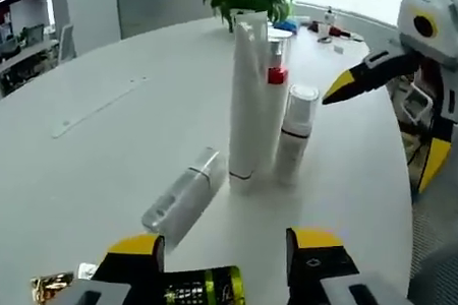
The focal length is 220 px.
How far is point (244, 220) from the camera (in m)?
0.215
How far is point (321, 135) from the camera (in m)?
0.329
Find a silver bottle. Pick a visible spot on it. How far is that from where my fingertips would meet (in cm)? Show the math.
Where the fingertips would meet: pixel (218, 215), depth ~ 12.4 cm
Silver bottle: pixel (181, 198), depth ~ 20.5 cm
Forward = object depth - fingertip depth = 20.5 - 12.4 = 8.1 cm
Right of the fingertips ~ -3.8 cm
Down from the fingertips ~ 1.6 cm
Straight-line distance = sqrt(forward**2 + right**2 + down**2) = sqrt(8.1**2 + (-3.8)**2 + 1.6**2) = 9.1 cm
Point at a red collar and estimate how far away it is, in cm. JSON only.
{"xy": [275, 81], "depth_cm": 19.9}
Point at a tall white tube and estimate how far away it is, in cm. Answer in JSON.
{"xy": [243, 107], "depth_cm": 16.7}
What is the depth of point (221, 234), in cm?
20.1
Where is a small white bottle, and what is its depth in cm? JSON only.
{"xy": [293, 138], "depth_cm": 20.0}
